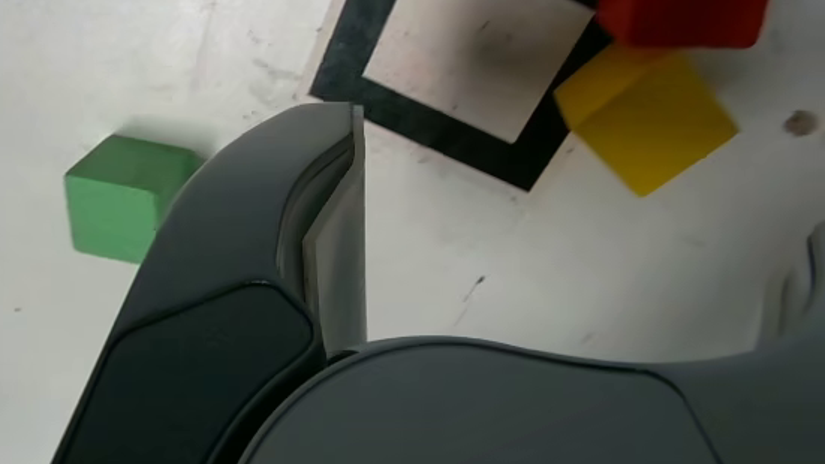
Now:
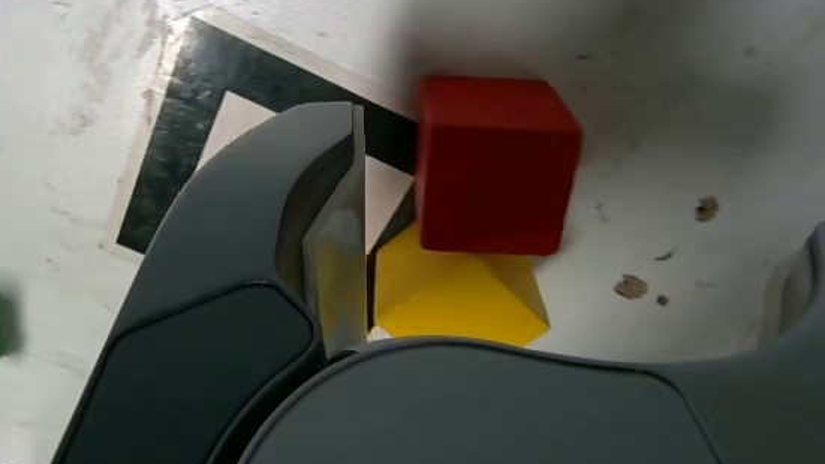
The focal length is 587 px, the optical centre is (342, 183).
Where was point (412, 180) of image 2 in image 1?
[593, 14]
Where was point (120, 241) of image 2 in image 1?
[311, 92]
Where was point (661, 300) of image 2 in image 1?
out of view
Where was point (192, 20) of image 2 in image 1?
out of view
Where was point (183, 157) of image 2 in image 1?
[379, 4]
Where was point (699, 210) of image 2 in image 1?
out of view
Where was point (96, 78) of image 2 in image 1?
out of view
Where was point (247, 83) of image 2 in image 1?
out of view
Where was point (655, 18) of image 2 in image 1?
out of view
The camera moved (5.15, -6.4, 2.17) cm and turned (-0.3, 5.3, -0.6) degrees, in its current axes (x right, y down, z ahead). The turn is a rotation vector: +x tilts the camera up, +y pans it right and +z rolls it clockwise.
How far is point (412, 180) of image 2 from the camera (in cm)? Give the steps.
In image 1: (593, 14)
Lens distortion: small
With the camera's turn undone = (593, 14) rotated by (0.3, -5.3, 0.6) degrees = (533, 19)
Disparity in y = 19 - 180 = -161 px
Pixels from centre = 19 - 183 = -164 px
Depth = (focal length · move down - pixels from centre · move ahead) / disparity = (587 · (-6.4) - (-164) · 2.17) / (-161) = (-3756.8 - (-355.88)) / (-161) = -3400.92 / (-161) = 21.1 cm
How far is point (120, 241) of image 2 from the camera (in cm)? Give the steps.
In image 1: (311, 92)
Lens distortion: small
With the camera's turn undone = (311, 92) rotated by (0.3, -5.3, 0.6) degrees = (257, 87)
Disparity in y = 87 - 241 = -154 px
Pixels from centre = 87 - 183 = -96 px
Depth = (focal length · move down - pixels from centre · move ahead) / disparity = (587 · (-6.4) - (-96) · 2.17) / (-154) = (-3756.8 - (-208.32)) / (-154) = -3548.48 / (-154) = 23.0 cm
